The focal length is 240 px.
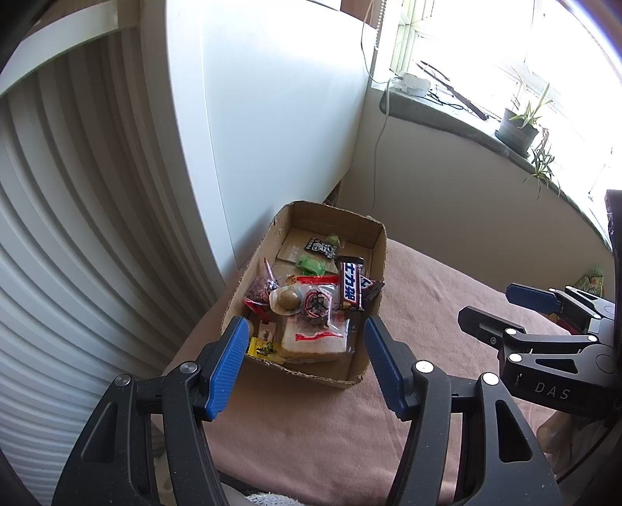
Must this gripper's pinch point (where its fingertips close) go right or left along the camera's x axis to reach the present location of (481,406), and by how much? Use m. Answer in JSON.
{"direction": "right", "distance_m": 0.056}

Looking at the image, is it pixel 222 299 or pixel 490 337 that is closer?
pixel 490 337

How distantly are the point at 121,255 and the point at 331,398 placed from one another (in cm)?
35.3

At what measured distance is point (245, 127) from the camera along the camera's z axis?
9.34 inches

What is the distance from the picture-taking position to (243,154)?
26.0cm

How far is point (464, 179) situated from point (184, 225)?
2.520 ft

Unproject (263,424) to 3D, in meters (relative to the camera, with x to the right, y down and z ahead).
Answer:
(-0.051, 0.199, 0.234)

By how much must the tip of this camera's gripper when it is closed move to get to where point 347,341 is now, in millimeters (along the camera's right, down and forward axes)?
(50, 66, 143)

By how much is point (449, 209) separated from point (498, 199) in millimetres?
189

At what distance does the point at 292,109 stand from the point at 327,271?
0.26 metres

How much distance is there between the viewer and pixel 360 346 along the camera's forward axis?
28.5 centimetres

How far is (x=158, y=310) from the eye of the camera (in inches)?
15.48

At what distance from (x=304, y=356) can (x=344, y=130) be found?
0.55m

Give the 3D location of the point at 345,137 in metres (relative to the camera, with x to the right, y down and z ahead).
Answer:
(0.109, -0.338, 0.602)

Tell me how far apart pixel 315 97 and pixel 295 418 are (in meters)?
0.48

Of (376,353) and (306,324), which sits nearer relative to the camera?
(376,353)

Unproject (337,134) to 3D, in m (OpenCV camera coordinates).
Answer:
(0.076, -0.306, 0.533)

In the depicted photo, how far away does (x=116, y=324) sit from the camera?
0.974ft

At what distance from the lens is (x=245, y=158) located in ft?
0.88

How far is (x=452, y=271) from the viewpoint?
0.40 meters

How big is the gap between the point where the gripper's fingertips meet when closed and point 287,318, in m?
0.16

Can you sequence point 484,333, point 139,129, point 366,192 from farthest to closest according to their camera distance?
point 366,192
point 139,129
point 484,333

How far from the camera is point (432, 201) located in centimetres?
72.2

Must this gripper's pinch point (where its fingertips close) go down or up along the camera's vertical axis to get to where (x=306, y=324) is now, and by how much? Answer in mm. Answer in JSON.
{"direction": "down", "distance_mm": 41}

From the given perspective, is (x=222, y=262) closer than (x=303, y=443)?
No

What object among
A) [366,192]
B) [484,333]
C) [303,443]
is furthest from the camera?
[366,192]

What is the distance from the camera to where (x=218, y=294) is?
0.39 metres
